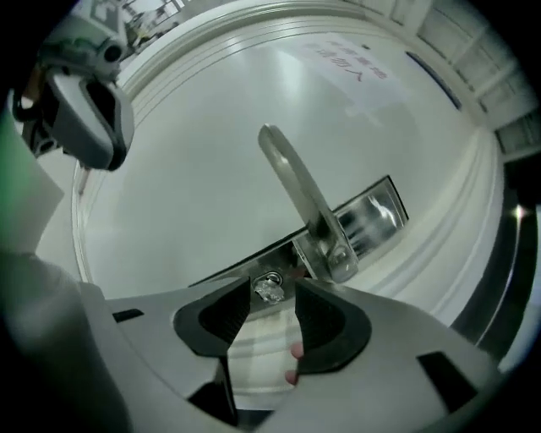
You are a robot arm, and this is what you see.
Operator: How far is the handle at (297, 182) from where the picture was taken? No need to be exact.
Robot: 84 mm.
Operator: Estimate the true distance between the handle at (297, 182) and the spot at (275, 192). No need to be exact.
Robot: 72 mm.
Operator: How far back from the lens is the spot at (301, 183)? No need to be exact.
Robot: 83 mm.
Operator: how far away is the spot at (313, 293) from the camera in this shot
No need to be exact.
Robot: 71 mm.
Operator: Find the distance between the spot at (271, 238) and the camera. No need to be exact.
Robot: 154 mm.
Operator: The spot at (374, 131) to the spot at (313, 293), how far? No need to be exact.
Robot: 226 mm.
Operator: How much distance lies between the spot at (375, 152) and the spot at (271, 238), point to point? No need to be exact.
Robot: 186 mm.
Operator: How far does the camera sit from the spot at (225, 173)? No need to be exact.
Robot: 163 mm.
